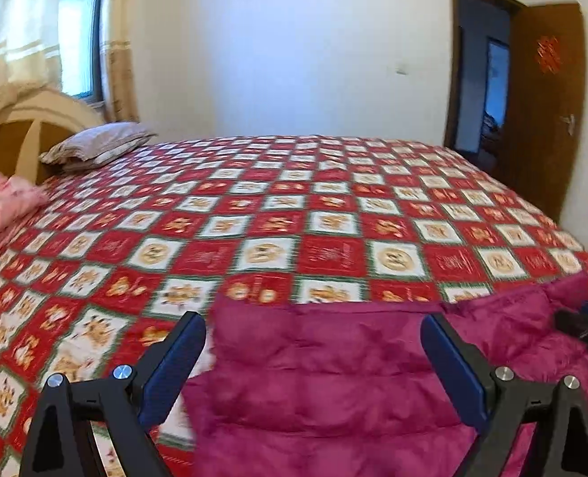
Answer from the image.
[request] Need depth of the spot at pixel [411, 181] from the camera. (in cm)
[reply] around 69.6 cm
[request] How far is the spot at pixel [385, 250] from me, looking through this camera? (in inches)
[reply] around 16.1 in
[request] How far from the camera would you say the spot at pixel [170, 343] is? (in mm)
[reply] around 83 mm
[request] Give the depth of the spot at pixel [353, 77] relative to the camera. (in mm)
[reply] around 1830 mm
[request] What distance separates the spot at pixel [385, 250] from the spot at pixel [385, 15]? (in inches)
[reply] around 84.5 in
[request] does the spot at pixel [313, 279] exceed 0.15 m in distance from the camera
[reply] yes
